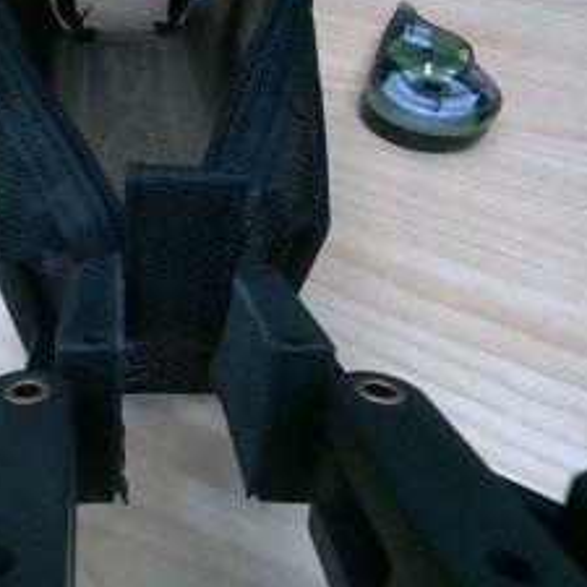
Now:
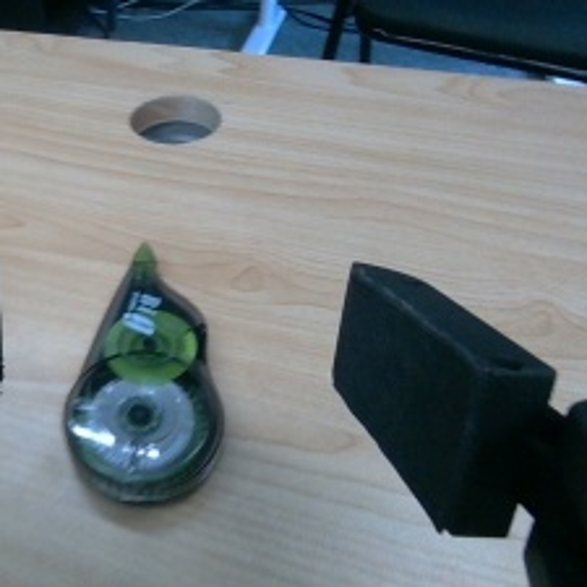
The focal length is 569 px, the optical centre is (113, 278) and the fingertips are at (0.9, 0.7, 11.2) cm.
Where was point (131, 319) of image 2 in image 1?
[409, 37]
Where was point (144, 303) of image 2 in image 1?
[417, 30]
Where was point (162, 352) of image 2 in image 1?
[441, 55]
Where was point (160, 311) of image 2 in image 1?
[432, 35]
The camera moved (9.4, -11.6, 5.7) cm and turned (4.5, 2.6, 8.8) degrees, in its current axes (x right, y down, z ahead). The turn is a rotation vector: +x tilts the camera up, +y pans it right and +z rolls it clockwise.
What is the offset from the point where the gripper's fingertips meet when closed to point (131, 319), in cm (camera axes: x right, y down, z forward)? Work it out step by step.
Same point in image 1: (409, 37)
Lens distortion: small
Corrected for the turn = (409, 37) rotated by (-4.5, -2.6, -8.8) degrees = (334, 54)
Parallax in y = 54 - 319 = -265 px
Pixels from centre = 54 - 278 = -224 px
Depth = (focal length · move down - pixels from centre · move ahead) / parallax = (569 · (-11.6) - (-224) · 5.7) / (-265) = (-6600.4 - (-1276.8)) / (-265) = -5323.6 / (-265) = 20.1 cm
Right of the camera = (x - centre x) · depth / focal length = (131 - 113) · 20.1 / 569 = 0.6 cm
Down from the camera = (y - centre y) · depth / focal length = (319 - 278) · 20.1 / 569 = 1.4 cm
Offset = (right, down, depth) - fingertips = (0.6, 1.4, 20.1) - (0.9, 0.7, 11.2) = (-0.3, 0.7, 8.9) cm
Is that point where the fingertips would close? no
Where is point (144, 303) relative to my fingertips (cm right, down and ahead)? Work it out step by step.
Same point in image 1: (417, 30)
Lens distortion: small
Corrected for the turn = (417, 30) rotated by (-4.5, -2.6, -8.8) degrees = (340, 47)
Parallax in y = 47 - 303 = -256 px
Pixels from centre = 47 - 278 = -231 px
Depth = (focal length · move down - pixels from centre · move ahead) / parallax = (569 · (-11.6) - (-231) · 5.7) / (-256) = (-6600.4 - (-1316.7)) / (-256) = -5283.7 / (-256) = 20.6 cm
Right of the camera = (x - centre x) · depth / focal length = (144 - 113) · 20.6 / 569 = 1.1 cm
Down from the camera = (y - centre y) · depth / focal length = (303 - 278) · 20.6 / 569 = 0.9 cm
Offset = (right, down, depth) - fingertips = (1.1, 0.9, 20.6) - (0.9, 0.7, 11.2) = (0.2, 0.2, 9.4) cm
Is that point where the fingertips would close? no
